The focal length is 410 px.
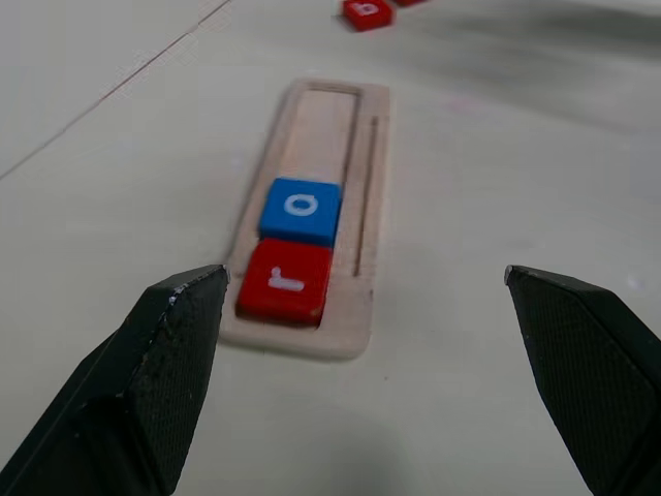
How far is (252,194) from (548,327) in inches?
5.74

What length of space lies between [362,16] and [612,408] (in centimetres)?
31.2

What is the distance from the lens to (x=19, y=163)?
0.724 ft

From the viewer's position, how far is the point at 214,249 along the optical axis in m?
0.187

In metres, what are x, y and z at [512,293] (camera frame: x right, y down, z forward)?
(0.047, 0.011, 0.105)

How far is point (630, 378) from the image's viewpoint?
0.062 m

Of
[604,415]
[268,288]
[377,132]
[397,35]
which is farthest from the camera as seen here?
[397,35]

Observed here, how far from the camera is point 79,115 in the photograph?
246mm

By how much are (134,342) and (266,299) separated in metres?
0.091

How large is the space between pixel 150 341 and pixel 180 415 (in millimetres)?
17

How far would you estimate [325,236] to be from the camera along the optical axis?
0.561 feet

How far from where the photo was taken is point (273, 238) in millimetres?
174

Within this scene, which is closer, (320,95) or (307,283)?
(307,283)

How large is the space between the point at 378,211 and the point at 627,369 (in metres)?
0.140

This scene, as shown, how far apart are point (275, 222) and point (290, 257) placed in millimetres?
18

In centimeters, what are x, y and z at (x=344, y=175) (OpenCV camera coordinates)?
(0.7, -3.8, 20.8)

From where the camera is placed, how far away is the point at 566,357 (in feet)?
0.254

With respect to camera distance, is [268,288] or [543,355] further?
[268,288]

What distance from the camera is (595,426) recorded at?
69mm

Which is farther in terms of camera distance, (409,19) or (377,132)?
(409,19)

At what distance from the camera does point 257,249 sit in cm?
16.8

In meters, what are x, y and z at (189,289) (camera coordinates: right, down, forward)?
(-0.027, 0.008, 0.078)

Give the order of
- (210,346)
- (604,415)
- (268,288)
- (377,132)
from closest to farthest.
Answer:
1. (604,415)
2. (210,346)
3. (268,288)
4. (377,132)
